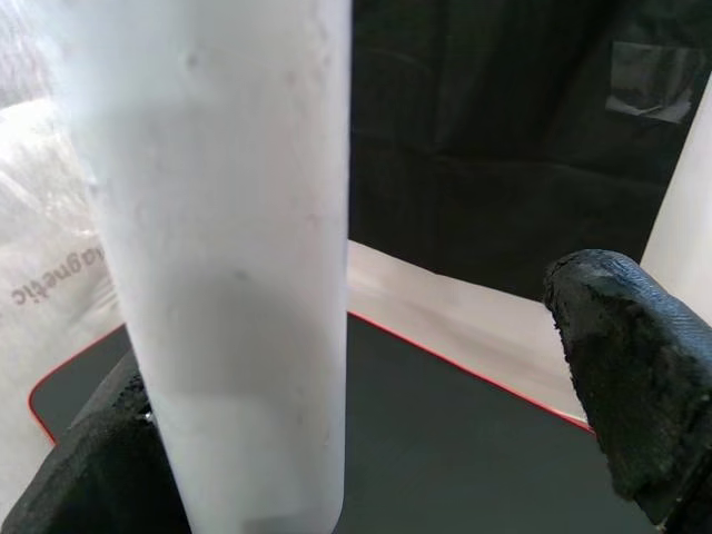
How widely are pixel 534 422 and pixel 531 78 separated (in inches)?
11.15

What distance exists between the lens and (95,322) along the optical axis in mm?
588

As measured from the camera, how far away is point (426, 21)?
0.411m

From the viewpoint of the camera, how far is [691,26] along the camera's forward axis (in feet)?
1.038

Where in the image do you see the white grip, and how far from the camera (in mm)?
(223, 257), 50 mm

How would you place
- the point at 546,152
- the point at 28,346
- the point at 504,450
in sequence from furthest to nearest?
the point at 28,346
the point at 546,152
the point at 504,450

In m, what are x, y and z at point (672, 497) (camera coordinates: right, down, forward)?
(0.044, 0.033, 0.062)

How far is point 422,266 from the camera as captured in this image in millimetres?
556

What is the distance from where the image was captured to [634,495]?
68 mm

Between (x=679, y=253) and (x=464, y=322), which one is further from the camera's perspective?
(x=464, y=322)

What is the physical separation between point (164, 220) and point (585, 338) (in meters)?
0.071

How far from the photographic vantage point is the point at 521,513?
28.5 centimetres

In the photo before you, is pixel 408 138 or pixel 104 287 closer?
pixel 408 138

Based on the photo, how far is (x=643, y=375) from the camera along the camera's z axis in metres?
0.067

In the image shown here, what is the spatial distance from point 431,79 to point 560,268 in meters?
0.389

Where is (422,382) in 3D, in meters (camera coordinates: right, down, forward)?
(0.055, 0.103, 0.380)

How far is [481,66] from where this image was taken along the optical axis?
405mm
